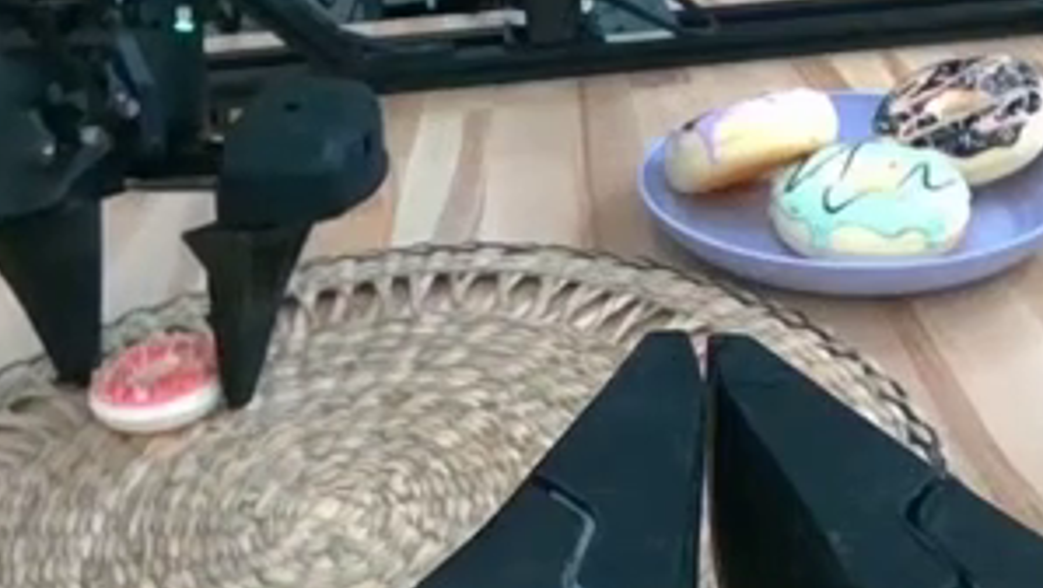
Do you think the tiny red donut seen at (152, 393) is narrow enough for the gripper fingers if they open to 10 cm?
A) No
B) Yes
B)
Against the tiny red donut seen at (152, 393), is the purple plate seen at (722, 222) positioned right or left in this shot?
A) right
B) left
A)
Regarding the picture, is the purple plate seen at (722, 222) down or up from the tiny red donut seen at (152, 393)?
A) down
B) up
B)
